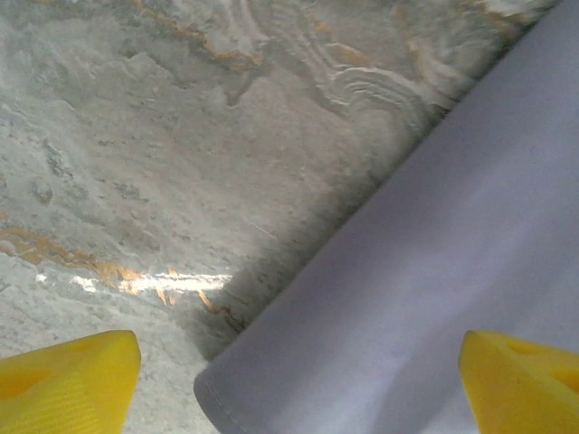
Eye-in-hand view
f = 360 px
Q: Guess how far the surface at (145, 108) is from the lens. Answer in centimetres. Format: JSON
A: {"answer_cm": 10.5}
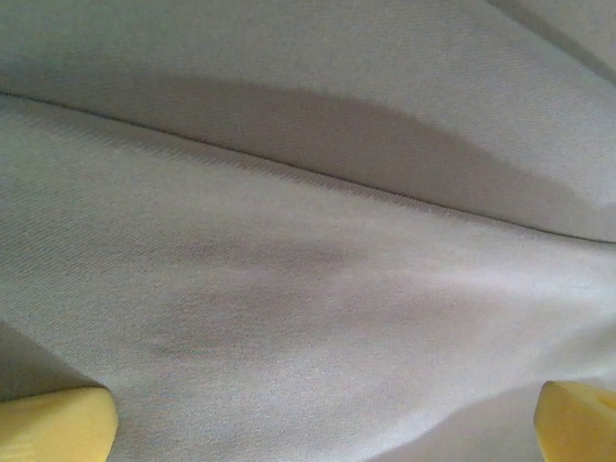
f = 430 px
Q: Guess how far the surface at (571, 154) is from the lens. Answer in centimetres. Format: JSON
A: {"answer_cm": 13.0}
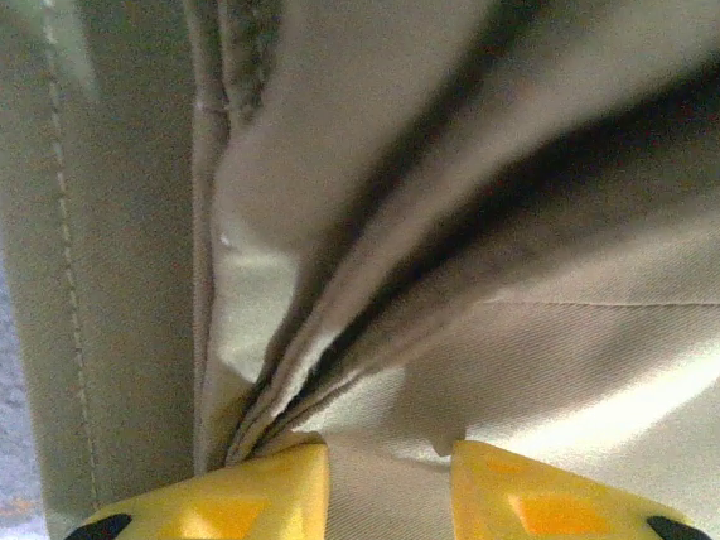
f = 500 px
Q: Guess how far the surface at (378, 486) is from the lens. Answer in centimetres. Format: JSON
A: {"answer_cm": 9.7}
